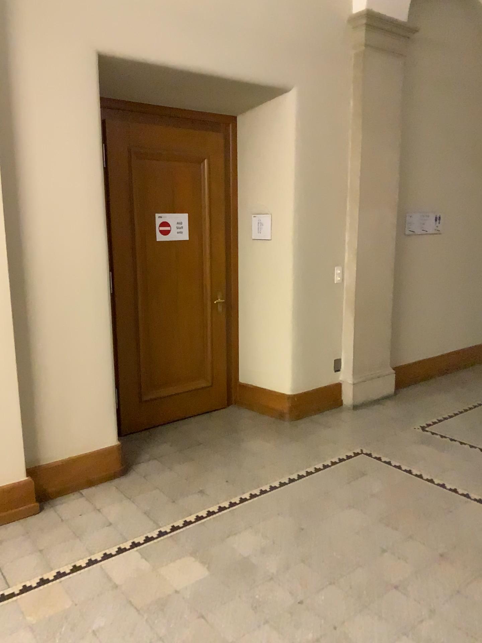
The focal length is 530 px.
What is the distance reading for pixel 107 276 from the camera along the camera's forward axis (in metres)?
3.42

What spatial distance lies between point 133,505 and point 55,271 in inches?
57.6

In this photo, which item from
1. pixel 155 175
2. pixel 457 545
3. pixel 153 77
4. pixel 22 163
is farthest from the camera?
pixel 155 175

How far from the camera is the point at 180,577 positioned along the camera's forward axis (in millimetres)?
2518

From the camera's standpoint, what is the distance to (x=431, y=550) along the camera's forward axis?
2.71 m

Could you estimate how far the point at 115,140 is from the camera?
385 centimetres

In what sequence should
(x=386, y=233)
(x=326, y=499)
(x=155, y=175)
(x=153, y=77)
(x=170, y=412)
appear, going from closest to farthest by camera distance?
(x=326, y=499)
(x=153, y=77)
(x=155, y=175)
(x=170, y=412)
(x=386, y=233)

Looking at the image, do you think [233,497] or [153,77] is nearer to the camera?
[233,497]

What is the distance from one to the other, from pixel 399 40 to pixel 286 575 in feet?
14.2

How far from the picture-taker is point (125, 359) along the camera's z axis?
410 cm

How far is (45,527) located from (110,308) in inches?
55.8

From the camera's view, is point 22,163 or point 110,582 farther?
point 22,163

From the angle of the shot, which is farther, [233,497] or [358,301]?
[358,301]

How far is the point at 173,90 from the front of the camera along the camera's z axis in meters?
3.77

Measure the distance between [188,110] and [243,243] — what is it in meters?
1.17

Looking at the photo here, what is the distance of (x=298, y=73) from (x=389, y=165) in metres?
1.22

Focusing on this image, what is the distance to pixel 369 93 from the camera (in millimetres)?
4441

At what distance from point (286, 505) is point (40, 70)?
285 centimetres

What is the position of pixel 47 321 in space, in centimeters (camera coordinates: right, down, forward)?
(-113, 4, 314)

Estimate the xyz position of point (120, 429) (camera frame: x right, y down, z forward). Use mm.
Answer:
(-935, 900, 4160)

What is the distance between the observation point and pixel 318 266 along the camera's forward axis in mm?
4547

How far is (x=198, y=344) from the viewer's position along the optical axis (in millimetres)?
4582

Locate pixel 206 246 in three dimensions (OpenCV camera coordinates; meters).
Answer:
(-0.29, -0.58, 4.48)
